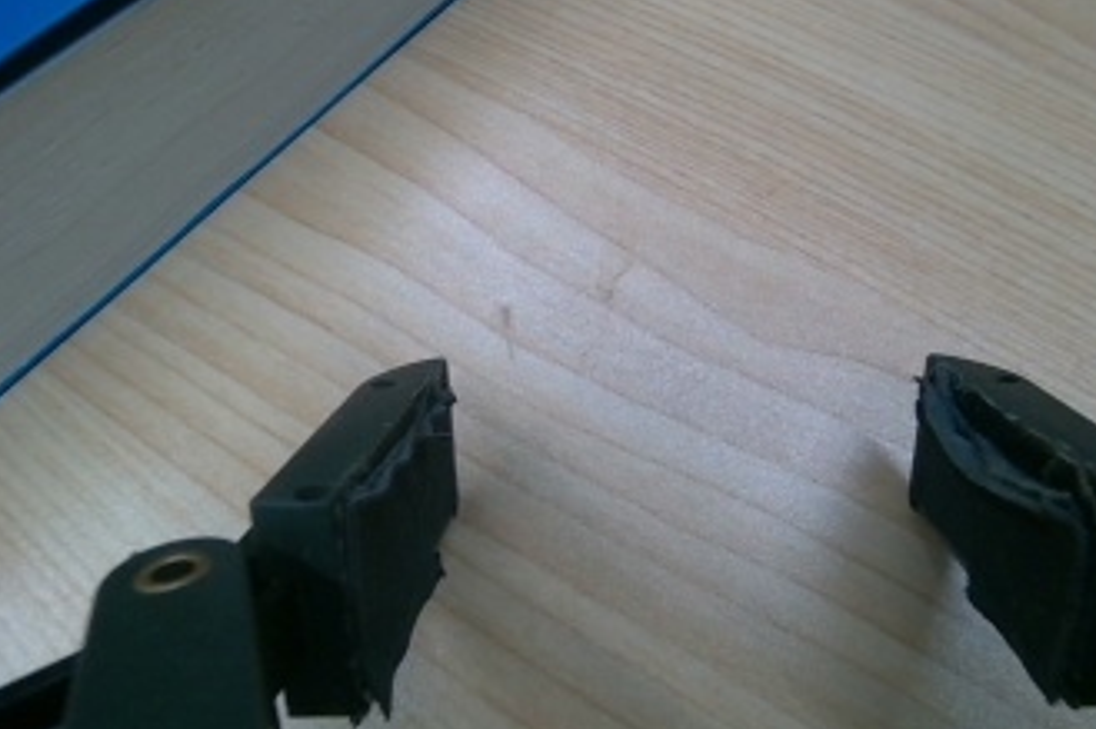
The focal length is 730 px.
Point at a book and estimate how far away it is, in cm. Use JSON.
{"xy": [78, 174], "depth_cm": 10.6}
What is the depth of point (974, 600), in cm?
9.2
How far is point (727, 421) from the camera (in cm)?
11.1
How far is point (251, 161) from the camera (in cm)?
13.2
